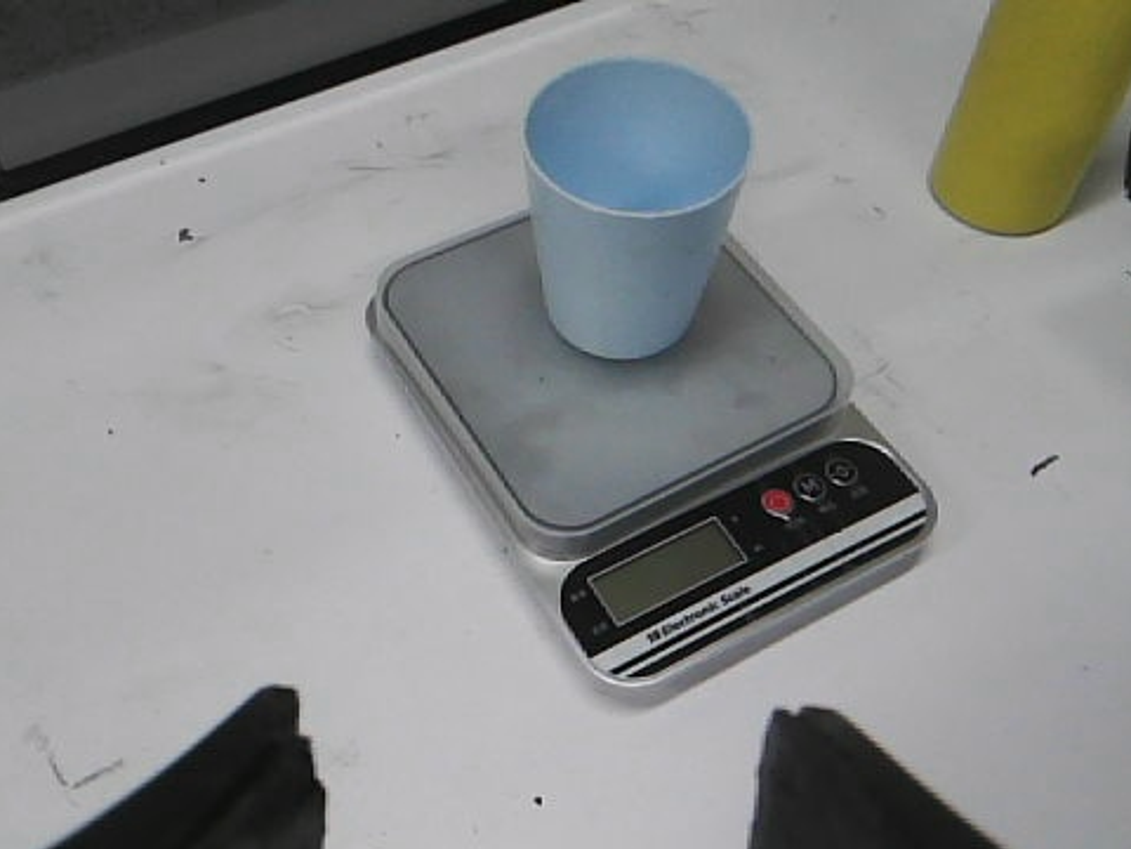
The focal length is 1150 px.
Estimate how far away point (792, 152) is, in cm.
55.4
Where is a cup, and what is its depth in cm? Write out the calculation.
Location: (637, 142)
Opposite edges: (637, 60), (637, 357)
Size in pixels = 357 - 60 = 297 px
Physical size ≈ 10.1 cm
Distance = focal length · physical size / size in pixels = 1150 · 10.1 / 297 = 39.1 cm
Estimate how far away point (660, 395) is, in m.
0.42
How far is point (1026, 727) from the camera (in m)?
0.39
